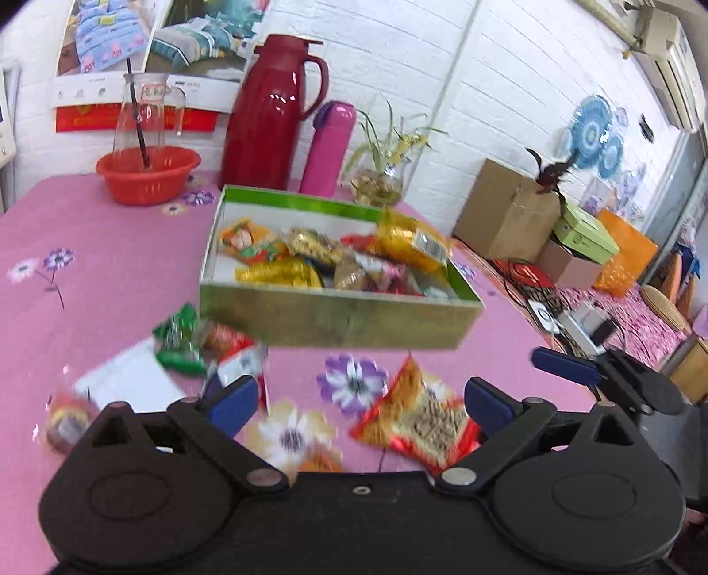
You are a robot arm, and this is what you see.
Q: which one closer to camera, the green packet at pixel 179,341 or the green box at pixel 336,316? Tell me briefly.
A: the green packet
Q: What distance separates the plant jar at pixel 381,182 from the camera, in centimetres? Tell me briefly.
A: The camera is 62.6 cm from the plant jar at pixel 381,182.
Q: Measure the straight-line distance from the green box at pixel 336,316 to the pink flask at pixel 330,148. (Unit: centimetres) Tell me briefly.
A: 34.2 cm
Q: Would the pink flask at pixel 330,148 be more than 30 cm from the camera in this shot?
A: Yep.
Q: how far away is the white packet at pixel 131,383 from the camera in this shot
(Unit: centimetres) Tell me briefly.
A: Estimated at 17.8 cm.
